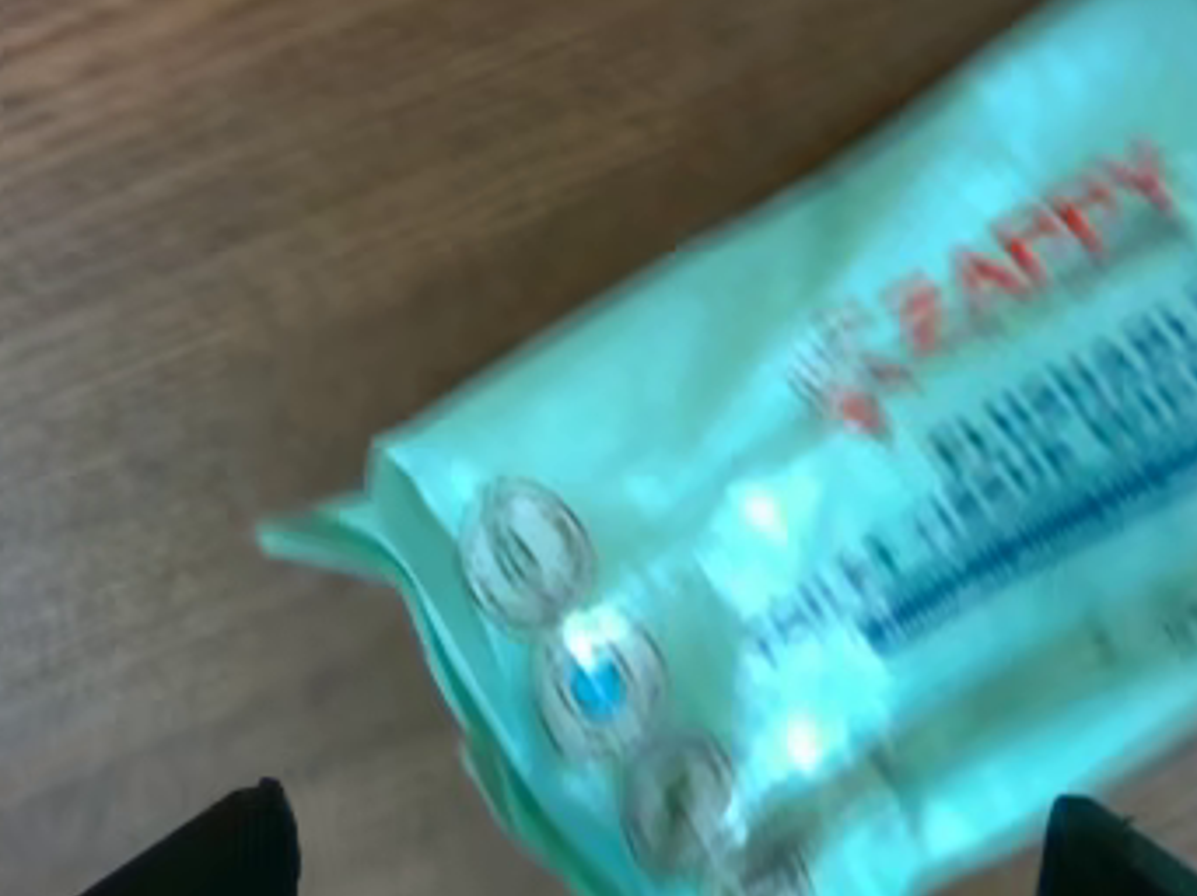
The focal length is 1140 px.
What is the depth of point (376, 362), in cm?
13.5
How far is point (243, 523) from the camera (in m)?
0.136
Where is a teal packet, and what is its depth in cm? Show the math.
Position in the image: (1006, 449)
Opposite edges: (729, 229), (1088, 784)
Size in pixels = √((1088 - 729)² + (784 - 229)²) = 661 px
Physical size ≈ 7.2 cm
Distance from the camera = focal length · physical size / size in pixels = 1140 · 7.2 / 661 = 12.4 cm
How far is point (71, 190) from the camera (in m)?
0.132
